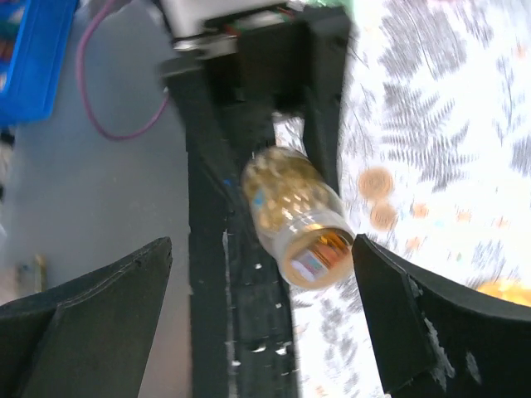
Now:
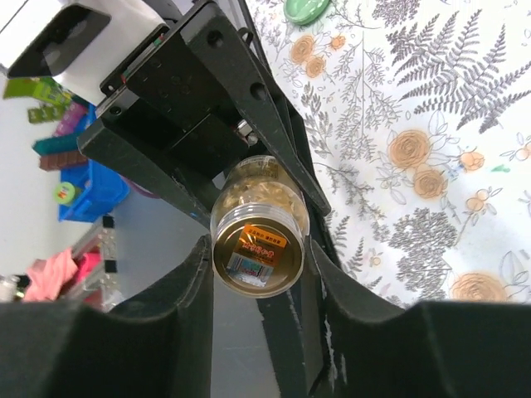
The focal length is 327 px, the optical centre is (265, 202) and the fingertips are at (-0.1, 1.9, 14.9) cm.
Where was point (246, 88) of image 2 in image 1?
[330, 94]
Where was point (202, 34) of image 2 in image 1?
[331, 36]
